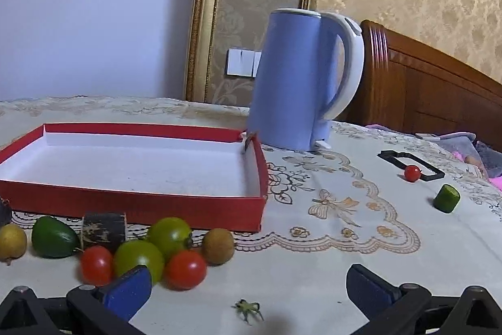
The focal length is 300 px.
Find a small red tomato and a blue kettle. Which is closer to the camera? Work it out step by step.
Small red tomato: at (184, 272), depth ≈ 18.9 cm
Blue kettle: at (297, 96), depth ≈ 44.8 cm
Depths: 18.9 < 44.8
Closer to the camera: small red tomato
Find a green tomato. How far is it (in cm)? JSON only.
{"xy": [132, 253], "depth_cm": 17.8}
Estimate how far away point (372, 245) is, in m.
0.270
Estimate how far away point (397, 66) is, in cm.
101.0
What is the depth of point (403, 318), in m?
0.068
